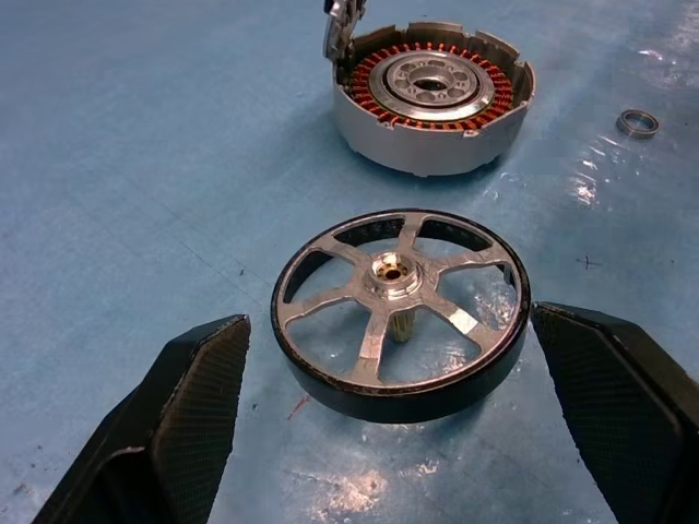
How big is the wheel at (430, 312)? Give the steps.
Physical size ~ 7.5 cm
Edges: (275, 334), (530, 298)
Size in the image = sqrt((530 - 275)**2 + (334 - 298)**2) = 258 px
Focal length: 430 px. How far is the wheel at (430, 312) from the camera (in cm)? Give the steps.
Distance from the camera = focal length * physical size / size in the image = 430 * 7.5 / 258 = 12.5 cm
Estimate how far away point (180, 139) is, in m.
0.219
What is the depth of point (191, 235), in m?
0.183
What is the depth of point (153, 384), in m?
0.069
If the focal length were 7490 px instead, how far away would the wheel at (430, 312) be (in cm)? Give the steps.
Distance from the camera = focal length * physical size / size in the image = 7490 * 7.5 / 258 = 217.7 cm
